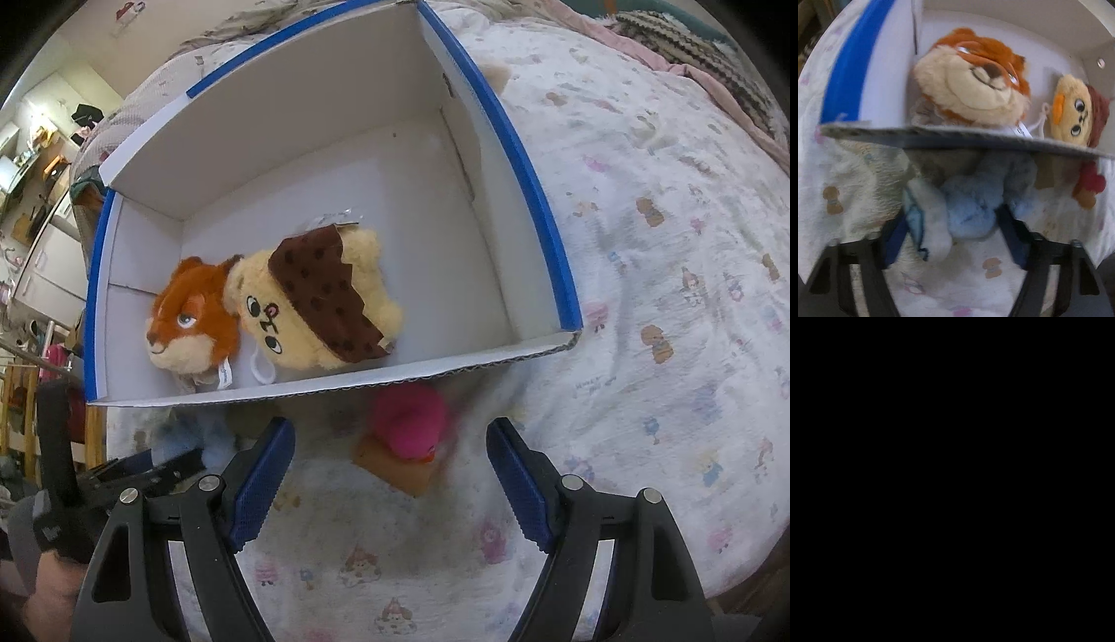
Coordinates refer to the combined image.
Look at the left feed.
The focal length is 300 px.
Tell me how far it is between the surface at x=535, y=536 and the surface at x=204, y=371. Answer in a sentence.
Between the surface at x=535, y=536 and the surface at x=204, y=371, the distance is 26.6 cm.

Which one's nearer, the surface at x=315, y=190 or the surface at x=447, y=189? Answer in a sentence.
Between the surface at x=315, y=190 and the surface at x=447, y=189, the lens is nearest to the surface at x=447, y=189.

Please report the distance between the lens and the surface at x=186, y=355. Answer in a sentence.
The surface at x=186, y=355 lies at roughly 20.7 cm from the camera.

Given the surface at x=204, y=371 and the surface at x=535, y=536, return the one closer to the camera. Answer in a sentence.
Of the surface at x=204, y=371 and the surface at x=535, y=536, the shallower in depth is the surface at x=535, y=536.

Is the surface at x=445, y=147 nearer than 16 cm to the camera or not? Yes or no?
No.

What depth does the camera see the surface at x=548, y=176 at? Answer in a sentence.
Relative to the camera, the surface at x=548, y=176 sits at a depth of 20.9 cm.

Compute the norm of the vector from the surface at x=315, y=190 to the surface at x=548, y=176. Answer in a sentence.
The vector from the surface at x=315, y=190 to the surface at x=548, y=176 has a length of 20.6 cm.

